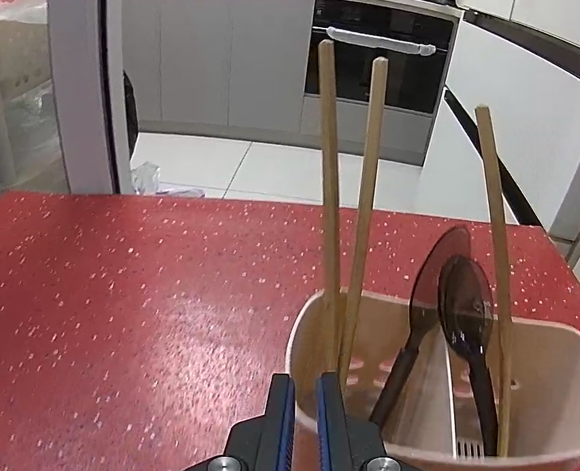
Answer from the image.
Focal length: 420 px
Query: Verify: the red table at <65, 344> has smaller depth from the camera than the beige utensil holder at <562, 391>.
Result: No
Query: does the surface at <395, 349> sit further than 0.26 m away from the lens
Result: No
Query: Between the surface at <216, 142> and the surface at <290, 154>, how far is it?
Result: 0.37 m
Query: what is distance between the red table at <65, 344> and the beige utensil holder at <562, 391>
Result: 0.36 m
